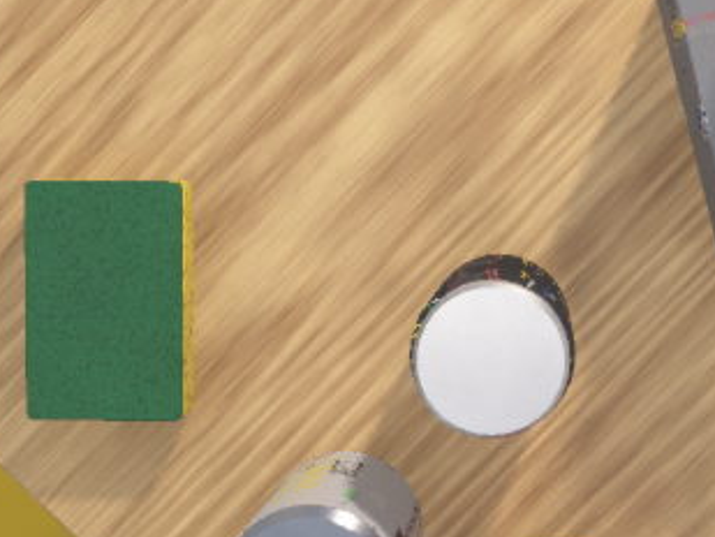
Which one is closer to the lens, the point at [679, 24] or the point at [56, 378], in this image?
point at [679, 24]

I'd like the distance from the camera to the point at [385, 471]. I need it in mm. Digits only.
652

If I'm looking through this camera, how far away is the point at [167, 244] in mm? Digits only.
651

